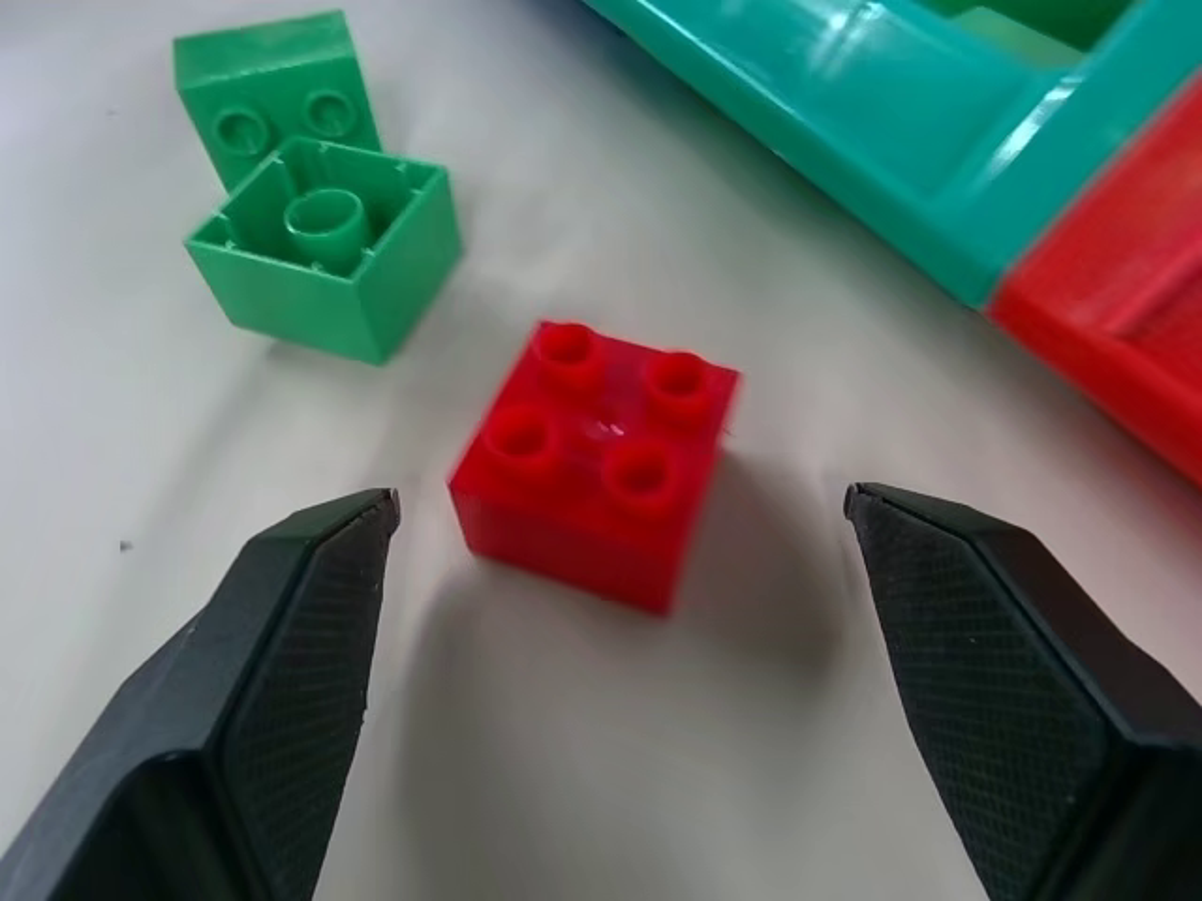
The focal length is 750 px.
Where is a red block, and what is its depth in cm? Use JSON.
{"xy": [596, 460], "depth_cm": 9.6}
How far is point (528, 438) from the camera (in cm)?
9.7
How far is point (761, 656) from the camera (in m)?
0.10
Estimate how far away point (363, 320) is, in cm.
11.7
